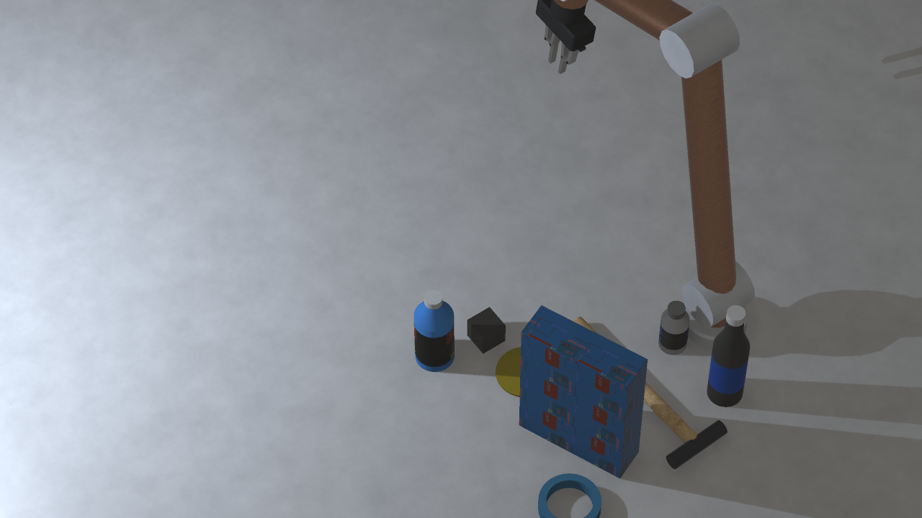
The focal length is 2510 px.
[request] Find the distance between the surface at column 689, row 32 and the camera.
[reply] ~3.77m
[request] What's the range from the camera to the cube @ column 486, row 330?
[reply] ~4.21m
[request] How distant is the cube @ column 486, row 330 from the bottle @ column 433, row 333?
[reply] ~0.12m
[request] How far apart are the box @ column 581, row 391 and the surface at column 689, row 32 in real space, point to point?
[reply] ~0.60m
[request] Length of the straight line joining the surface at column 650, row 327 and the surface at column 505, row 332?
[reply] ~0.25m
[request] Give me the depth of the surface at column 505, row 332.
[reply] ~4.23m
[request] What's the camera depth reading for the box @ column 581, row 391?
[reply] ~3.95m
